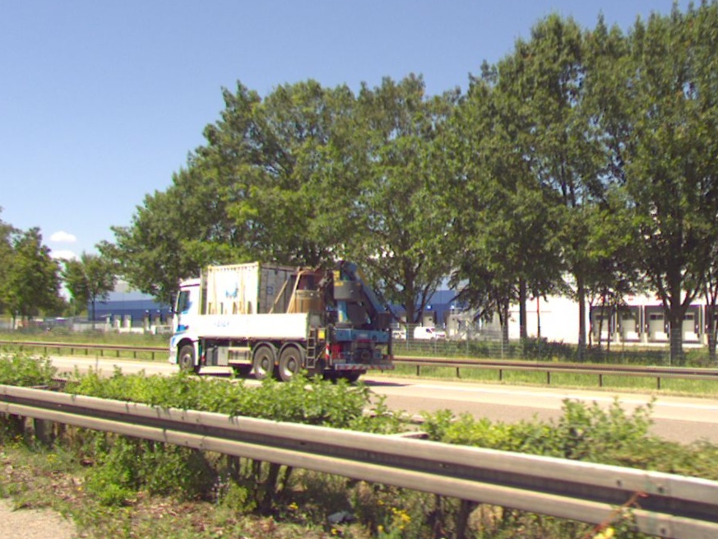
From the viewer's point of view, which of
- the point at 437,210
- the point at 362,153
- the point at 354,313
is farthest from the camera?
the point at 362,153

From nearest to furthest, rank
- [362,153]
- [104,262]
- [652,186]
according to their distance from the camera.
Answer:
[652,186] < [362,153] < [104,262]

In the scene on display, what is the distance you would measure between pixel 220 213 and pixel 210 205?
1.25 m

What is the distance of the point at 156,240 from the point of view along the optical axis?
69.3 meters

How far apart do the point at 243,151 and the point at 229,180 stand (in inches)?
182

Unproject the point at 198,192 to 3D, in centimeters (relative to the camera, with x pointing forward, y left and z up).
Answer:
(6624, 1226, 577)

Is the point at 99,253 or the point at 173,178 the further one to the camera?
the point at 99,253

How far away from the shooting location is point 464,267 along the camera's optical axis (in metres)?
49.1

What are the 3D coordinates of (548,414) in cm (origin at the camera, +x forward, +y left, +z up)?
(1537, -365, -270)

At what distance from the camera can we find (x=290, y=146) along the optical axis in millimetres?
64389

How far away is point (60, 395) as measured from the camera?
8309 mm

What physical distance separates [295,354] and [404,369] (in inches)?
162

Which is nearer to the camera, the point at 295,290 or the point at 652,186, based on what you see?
the point at 295,290

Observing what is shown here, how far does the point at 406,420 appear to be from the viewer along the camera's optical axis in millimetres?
13967

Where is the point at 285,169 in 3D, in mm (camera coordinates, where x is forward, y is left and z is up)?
(63139, 5339, 7253)

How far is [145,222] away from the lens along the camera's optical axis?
2732 inches

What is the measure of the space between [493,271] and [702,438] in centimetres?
3788

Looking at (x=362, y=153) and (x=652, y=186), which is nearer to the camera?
(x=652, y=186)

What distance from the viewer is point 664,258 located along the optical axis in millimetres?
41646

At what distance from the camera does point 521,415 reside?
15142 millimetres

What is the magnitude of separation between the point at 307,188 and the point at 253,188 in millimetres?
15208

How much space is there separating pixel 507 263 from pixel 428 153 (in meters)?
7.96

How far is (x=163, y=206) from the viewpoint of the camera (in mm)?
69462
